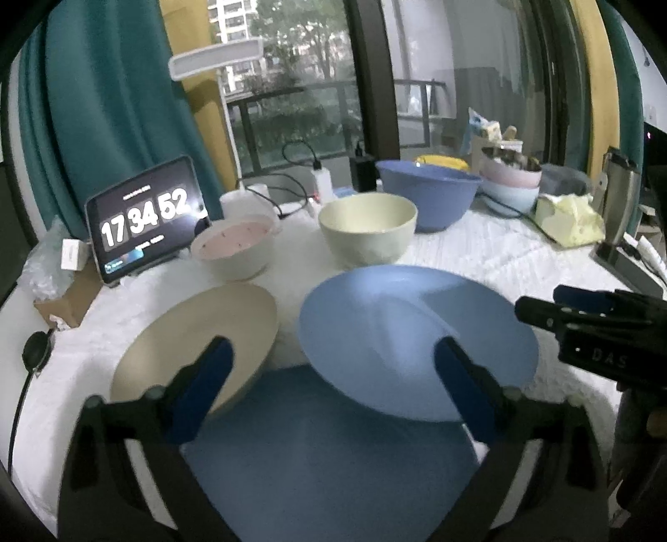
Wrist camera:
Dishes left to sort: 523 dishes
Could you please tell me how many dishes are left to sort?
523 dishes
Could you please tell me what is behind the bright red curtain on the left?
The curtain is teal, not red.
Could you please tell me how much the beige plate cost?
I can't tell the plate's price from a photo.
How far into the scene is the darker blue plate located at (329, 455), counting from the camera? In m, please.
~0.142 m
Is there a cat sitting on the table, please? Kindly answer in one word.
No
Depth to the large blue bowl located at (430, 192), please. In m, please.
~0.295 m
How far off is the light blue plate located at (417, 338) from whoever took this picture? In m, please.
~0.210 m
